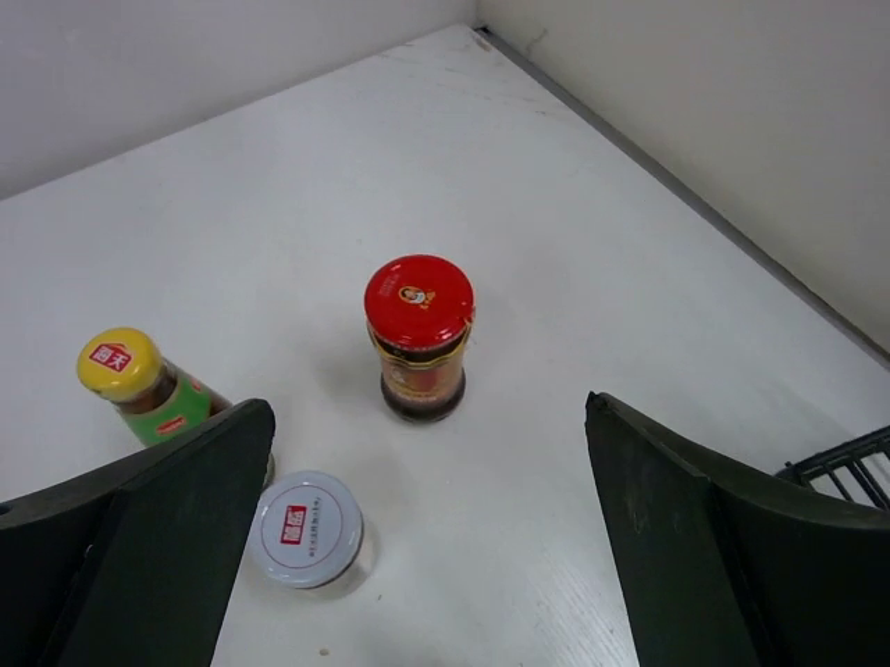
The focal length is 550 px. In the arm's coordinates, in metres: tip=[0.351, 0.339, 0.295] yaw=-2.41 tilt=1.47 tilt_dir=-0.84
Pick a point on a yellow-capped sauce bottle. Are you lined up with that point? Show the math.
Yellow-capped sauce bottle: at (159, 399)
Where the gripper would land, going straight down: (428, 586)
Gap right in the image: about -0.128 m
Gap up in the image: about 0.055 m
Image right, in the arm's axes = (cos(yaw), sin(yaw)) = (cos(-2.41), sin(-2.41)) = (-0.744, -0.668)
Image up, in the arm's axes = (-sin(yaw), cos(yaw)) = (0.668, -0.744)
Move = gap right * image right + gap up * image up = -0.128 * (-0.744, -0.668) + 0.055 * (0.668, -0.744) = (0.132, 0.045) m
New position = tip + move = (0.351, 0.339) + (0.132, 0.045) = (0.483, 0.384) m
Distance to move = sqrt(0.132^2 + 0.045^2) = 0.139 m
Lined up (within 0.02 m)? 0.139 >= 0.02, so no
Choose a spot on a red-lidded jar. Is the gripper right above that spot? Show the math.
Red-lidded jar: at (419, 298)
Where the gripper would land, going straight down: (428, 586)
Gap right in the image: about -0.007 m
Gap up in the image: about 0.134 m
Image right, in the arm's axes = (cos(yaw), sin(yaw)) = (cos(-2.41), sin(-2.41)) = (-0.744, -0.668)
Image up, in the arm's axes = (-sin(yaw), cos(yaw)) = (0.668, -0.744)
Move = gap right * image right + gap up * image up = -0.007 * (-0.744, -0.668) + 0.134 * (0.668, -0.744) = (0.095, -0.095) m
New position = tip + move = (0.351, 0.339) + (0.095, -0.095) = (0.446, 0.244) m
Distance to move = sqrt(0.095^2 + (-0.095)^2) = 0.134 m
Lined up (within 0.02 m)? 0.134 >= 0.02, so no
